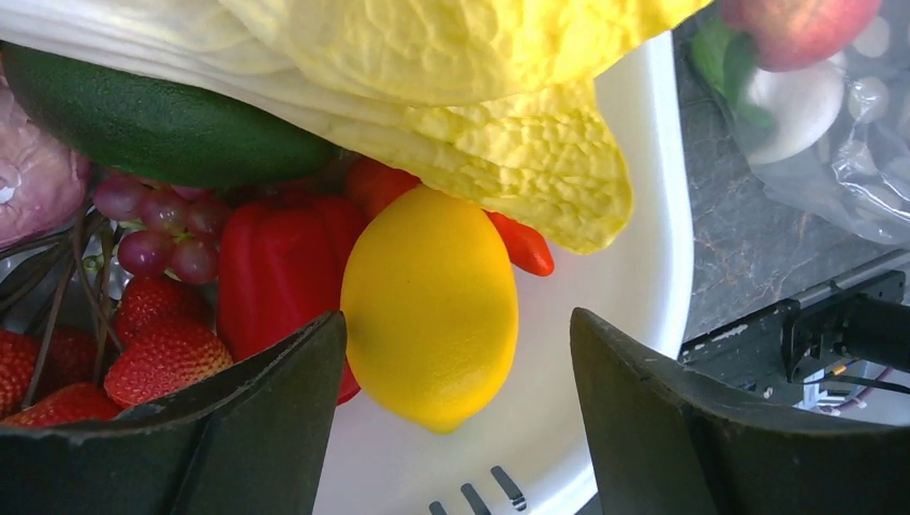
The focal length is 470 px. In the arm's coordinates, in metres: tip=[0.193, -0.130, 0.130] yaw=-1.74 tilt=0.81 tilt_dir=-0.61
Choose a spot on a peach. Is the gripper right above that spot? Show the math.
Peach: pixel (801, 29)
Spot straight below the gripper: (456, 316)
Offset right in the image ≈ 0.198 m
Offset up in the image ≈ 0.118 m
Image right, in the arm's axes = (cos(yaw), sin(yaw)) = (cos(-1.74), sin(-1.74)) = (-0.168, -0.986)
Image up, in the arm's axes = (-sin(yaw), cos(yaw)) = (0.986, -0.168)
Move = offset right * image right + offset up * image up = 0.198 * (-0.168, -0.986) + 0.118 * (0.986, -0.168) = (0.083, -0.215) m
Goal = tip + move = (0.193, -0.130) + (0.083, -0.215) = (0.276, -0.345) m
Distance to move = sqrt(0.083^2 + (-0.215)^2) = 0.230 m
Lined up (within 0.02 m)? 0.230 >= 0.02, so no
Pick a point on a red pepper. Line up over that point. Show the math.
Red pepper: pixel (289, 238)
Spot straight below the gripper: (456, 316)
Offset right in the image ≈ -0.045 m
Offset up in the image ≈ 0.023 m
Image right, in the arm's axes = (cos(yaw), sin(yaw)) = (cos(-1.74), sin(-1.74)) = (-0.168, -0.986)
Image up, in the arm's axes = (-sin(yaw), cos(yaw)) = (0.986, -0.168)
Move = offset right * image right + offset up * image up = -0.045 * (-0.168, -0.986) + 0.023 * (0.986, -0.168) = (0.030, 0.041) m
Goal = tip + move = (0.193, -0.130) + (0.030, 0.041) = (0.223, -0.089) m
Distance to move = sqrt(0.030^2 + 0.041^2) = 0.051 m
Lined up before the move (within 0.02 m)? 0.051 >= 0.02, so no
